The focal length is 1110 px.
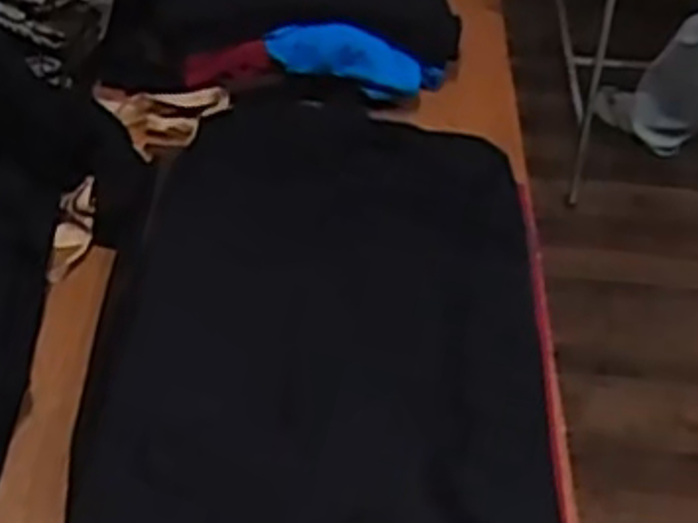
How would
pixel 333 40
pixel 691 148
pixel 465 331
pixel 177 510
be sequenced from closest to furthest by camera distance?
pixel 177 510 → pixel 465 331 → pixel 333 40 → pixel 691 148

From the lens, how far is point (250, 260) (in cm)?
97.8

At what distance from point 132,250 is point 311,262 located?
0.170 m

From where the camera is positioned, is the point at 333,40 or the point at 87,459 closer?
the point at 87,459

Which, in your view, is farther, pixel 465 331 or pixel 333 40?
pixel 333 40

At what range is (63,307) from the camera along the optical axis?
0.978 metres

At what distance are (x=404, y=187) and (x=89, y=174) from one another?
0.308m

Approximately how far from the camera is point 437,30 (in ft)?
4.118

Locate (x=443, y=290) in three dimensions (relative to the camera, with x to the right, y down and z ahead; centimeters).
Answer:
(8.0, 2.5, 96.3)

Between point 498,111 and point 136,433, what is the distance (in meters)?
0.629

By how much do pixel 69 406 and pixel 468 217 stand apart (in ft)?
1.300

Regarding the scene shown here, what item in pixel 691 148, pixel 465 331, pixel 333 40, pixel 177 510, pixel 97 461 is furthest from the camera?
pixel 691 148

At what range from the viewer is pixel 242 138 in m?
1.060

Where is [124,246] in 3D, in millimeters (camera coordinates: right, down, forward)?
(-213, -14, 1038)

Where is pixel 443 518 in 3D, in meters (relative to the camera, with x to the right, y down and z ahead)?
(0.064, 0.175, 0.763)

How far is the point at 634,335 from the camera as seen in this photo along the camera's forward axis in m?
2.090

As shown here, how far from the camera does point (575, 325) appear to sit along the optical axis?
207.7 centimetres

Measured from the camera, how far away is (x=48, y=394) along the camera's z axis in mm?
911

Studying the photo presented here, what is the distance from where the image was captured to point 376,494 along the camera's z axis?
78.0cm

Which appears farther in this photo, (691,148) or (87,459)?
(691,148)

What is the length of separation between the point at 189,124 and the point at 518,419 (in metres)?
0.488

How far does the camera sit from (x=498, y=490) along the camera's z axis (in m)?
0.822

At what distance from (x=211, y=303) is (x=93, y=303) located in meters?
0.120
